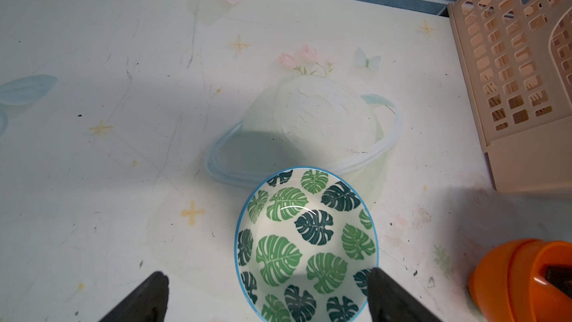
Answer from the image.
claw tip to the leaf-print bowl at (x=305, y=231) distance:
0.137 m
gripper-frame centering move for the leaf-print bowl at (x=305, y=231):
right by 0.040 m; down by 0.085 m
